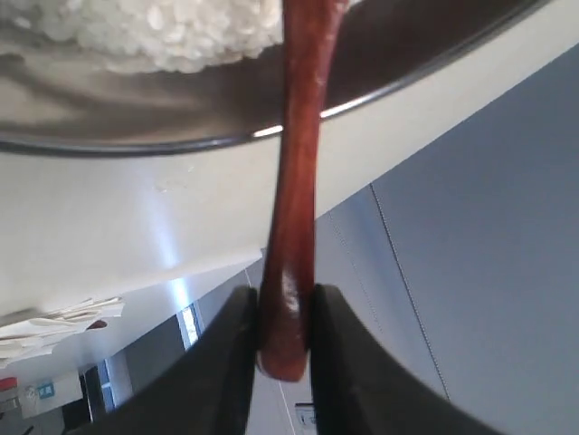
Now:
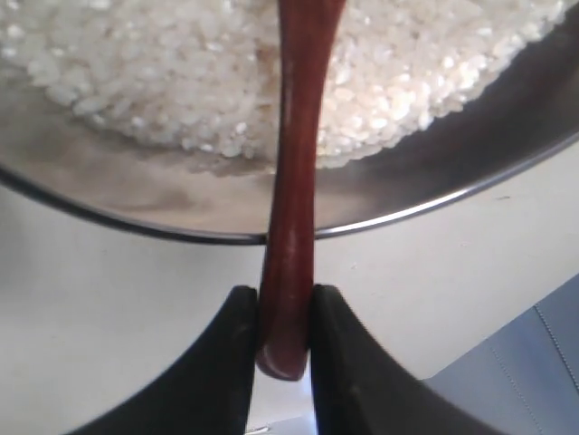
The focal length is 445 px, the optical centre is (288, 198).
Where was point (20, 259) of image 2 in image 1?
out of view
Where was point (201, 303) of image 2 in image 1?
[20, 187]
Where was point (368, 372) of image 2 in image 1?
on the gripper
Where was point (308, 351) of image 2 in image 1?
on the gripper
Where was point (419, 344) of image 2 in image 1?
[265, 219]
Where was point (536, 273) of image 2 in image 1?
[372, 156]
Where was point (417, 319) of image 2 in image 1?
[265, 198]
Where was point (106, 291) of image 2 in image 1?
out of view
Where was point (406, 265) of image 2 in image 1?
[258, 149]
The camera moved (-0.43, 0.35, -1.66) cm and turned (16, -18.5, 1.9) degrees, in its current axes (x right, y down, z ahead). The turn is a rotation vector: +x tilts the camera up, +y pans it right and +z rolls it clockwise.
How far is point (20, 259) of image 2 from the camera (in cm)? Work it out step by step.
Match in image 1: out of view, so can't triangulate
Depth ~ 19.9 cm
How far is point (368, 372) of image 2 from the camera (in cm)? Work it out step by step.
Match in image 1: it moves with the camera, so can't triangulate
Depth ~ 7.7 cm
